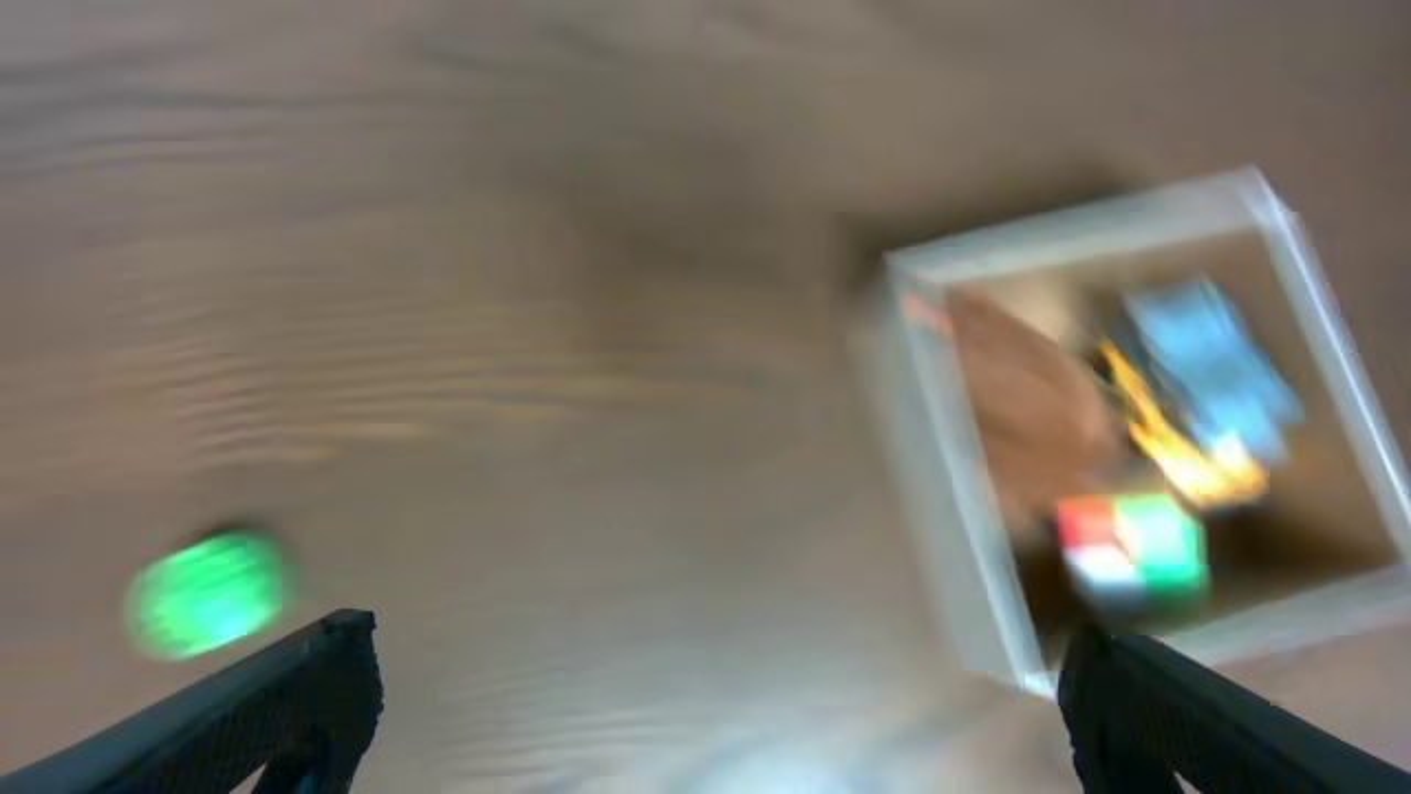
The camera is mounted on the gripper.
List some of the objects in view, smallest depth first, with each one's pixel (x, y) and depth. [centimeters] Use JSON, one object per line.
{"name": "brown object", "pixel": [1046, 424], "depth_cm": 32.5}
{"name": "white box", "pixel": [1334, 543], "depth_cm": 33.8}
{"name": "colorful puzzle cube", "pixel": [1129, 550], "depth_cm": 34.2}
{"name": "light blue object", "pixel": [1200, 347], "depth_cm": 35.1}
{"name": "green ball", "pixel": [221, 589], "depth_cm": 35.1}
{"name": "yellow and black object", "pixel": [1224, 473], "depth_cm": 35.5}

